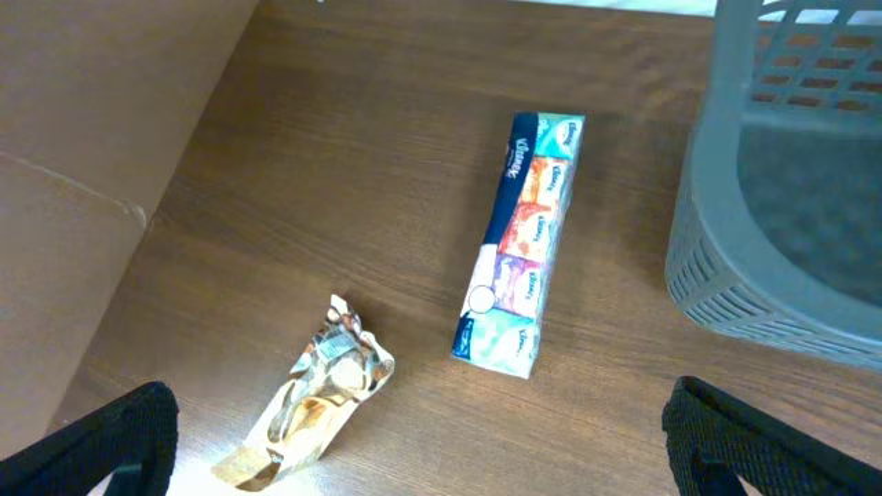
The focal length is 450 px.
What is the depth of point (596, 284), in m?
0.463
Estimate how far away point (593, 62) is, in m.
0.543
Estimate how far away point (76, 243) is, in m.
0.545
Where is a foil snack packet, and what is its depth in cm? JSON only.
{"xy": [345, 367], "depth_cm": 44.1}
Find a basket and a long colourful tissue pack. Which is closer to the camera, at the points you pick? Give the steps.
Basket: at (773, 269), depth ≈ 17.6 cm
Long colourful tissue pack: at (500, 316), depth ≈ 41.4 cm
Depths: 17.6 < 41.4
Answer: basket
